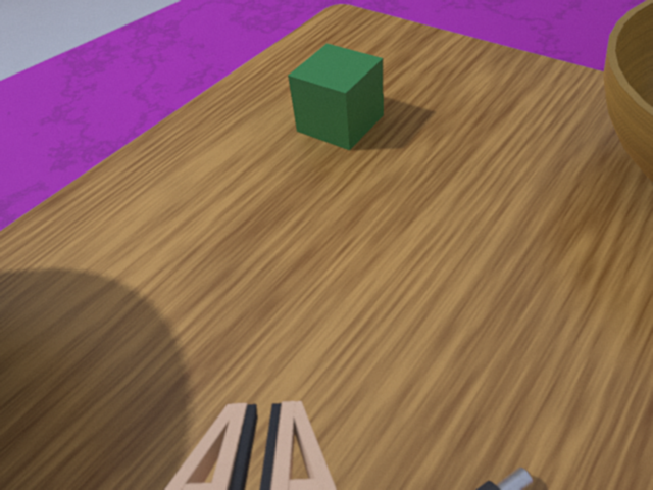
measured depth of the spot at pixel column 28, row 321: 21 cm
camera depth of the spot at pixel column 609, row 424: 17 cm
which farther the spot at pixel column 374, row 391 or the block at column 338, row 95: the block at column 338, row 95
distance from camera to the spot at pixel column 108, row 155: 28 cm
the spot at pixel column 139, row 155 depth (from camera): 28 cm
the spot at pixel column 528, row 137 or the spot at pixel column 152, row 290 farther away: the spot at pixel column 528, row 137
real distance the block at column 338, row 95 to the spot at pixel column 528, row 137: 9 cm
